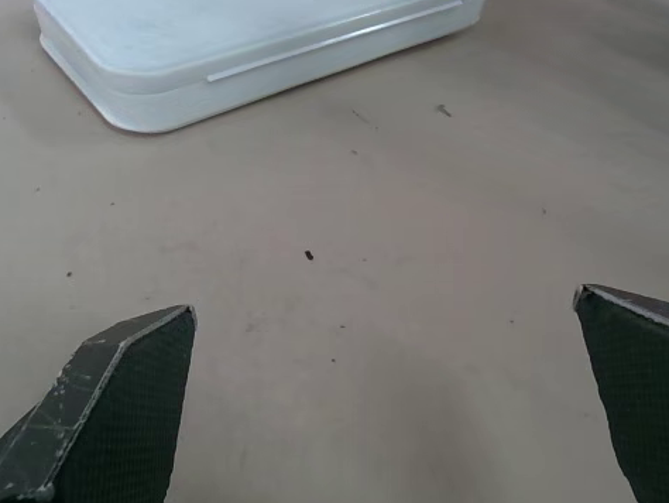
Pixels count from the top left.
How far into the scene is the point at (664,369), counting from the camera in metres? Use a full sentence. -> The camera is separated from the point at (664,369) by 0.073 m.
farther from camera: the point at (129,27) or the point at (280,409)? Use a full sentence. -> Between the point at (280,409) and the point at (129,27), the one that lies farther from the camera is the point at (129,27).
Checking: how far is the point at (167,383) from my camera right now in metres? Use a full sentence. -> The point at (167,383) has a depth from the camera of 0.084 m.
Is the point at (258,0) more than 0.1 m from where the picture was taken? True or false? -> True.
